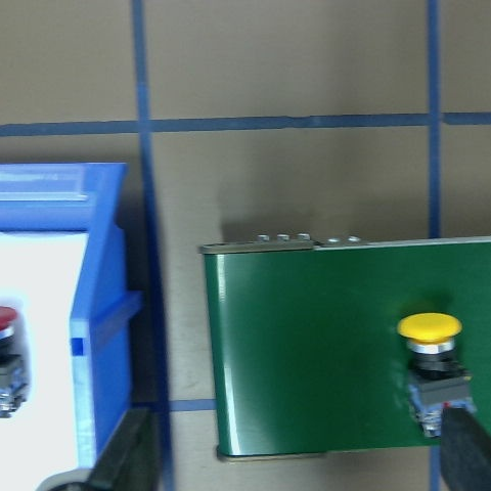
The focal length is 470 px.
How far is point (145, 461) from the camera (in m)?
0.138
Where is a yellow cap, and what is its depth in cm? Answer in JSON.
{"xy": [430, 327], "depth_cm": 32.9}
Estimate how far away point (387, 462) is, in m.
0.427
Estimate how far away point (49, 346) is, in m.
0.377
